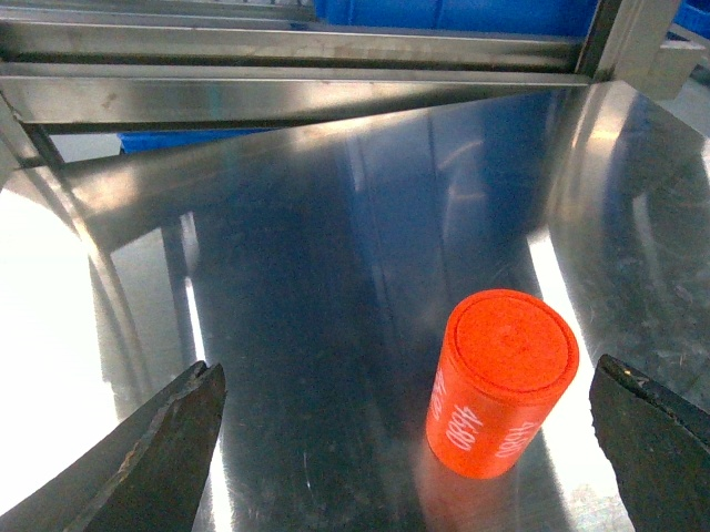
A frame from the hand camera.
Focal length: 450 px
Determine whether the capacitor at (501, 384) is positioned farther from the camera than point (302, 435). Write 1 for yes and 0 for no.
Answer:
0
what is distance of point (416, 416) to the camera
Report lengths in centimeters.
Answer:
approx. 22.8 centimeters
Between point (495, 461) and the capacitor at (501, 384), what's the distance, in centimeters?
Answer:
approx. 5.0 centimeters
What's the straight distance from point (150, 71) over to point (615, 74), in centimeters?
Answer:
approx. 50.4 centimeters
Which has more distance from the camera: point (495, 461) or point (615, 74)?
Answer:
point (615, 74)
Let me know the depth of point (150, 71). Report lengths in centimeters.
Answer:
approx. 39.6 centimeters
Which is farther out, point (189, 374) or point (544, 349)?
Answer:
point (544, 349)
